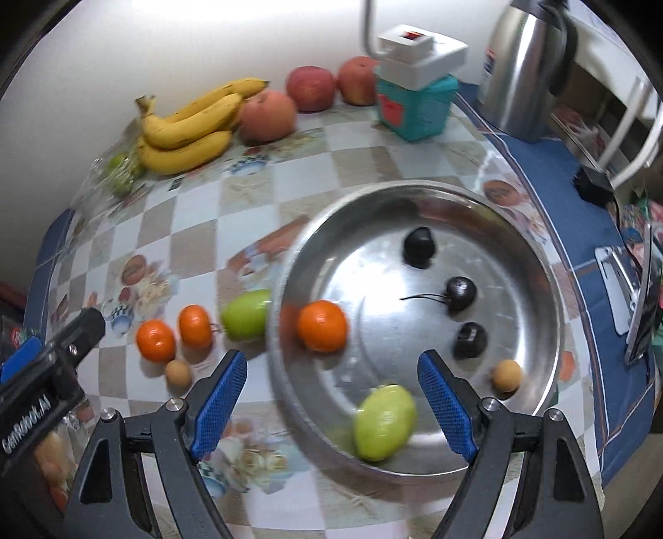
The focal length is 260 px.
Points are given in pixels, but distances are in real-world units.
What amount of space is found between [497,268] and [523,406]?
12.2 cm

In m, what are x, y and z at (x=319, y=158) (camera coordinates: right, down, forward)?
(-0.012, -0.144, 0.262)

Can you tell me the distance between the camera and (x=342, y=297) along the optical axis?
203 millimetres

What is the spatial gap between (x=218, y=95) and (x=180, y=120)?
6.4 centimetres

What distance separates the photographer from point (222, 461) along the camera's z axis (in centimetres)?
16.3

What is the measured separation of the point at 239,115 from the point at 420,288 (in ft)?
1.063

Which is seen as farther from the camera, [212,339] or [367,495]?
[212,339]

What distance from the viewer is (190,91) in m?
0.280

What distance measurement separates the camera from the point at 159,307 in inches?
8.81

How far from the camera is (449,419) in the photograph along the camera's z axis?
75 millimetres

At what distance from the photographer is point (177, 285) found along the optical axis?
229 mm

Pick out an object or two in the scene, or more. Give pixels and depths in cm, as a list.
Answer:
- steel bowl [538,265]: 16.2 cm

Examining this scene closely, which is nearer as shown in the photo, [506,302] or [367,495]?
[367,495]

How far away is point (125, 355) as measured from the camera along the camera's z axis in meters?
0.208

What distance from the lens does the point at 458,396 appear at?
0.076 meters

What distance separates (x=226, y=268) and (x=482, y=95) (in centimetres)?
43.5

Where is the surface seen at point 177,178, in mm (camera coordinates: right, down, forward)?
(-217, -152, 291)

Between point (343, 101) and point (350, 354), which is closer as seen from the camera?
point (350, 354)
